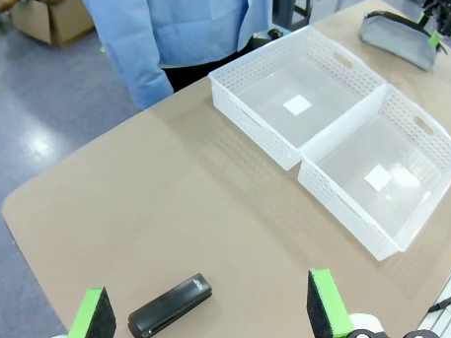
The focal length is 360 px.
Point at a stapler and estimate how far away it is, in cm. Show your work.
Pixel: (170, 306)
Opposite edges: (130, 332), (208, 282)
Apparent size = √((208 - 130)² + (332 - 282)²) = 93 px
True size ≈ 11.8 cm
Depth = focal length × true size / apparent size = 360 × 11.8 / 93 = 45.7 cm
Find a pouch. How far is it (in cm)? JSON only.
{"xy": [398, 36], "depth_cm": 73.5}
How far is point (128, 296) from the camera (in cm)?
48.4
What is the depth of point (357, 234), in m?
0.510
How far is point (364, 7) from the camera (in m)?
0.882
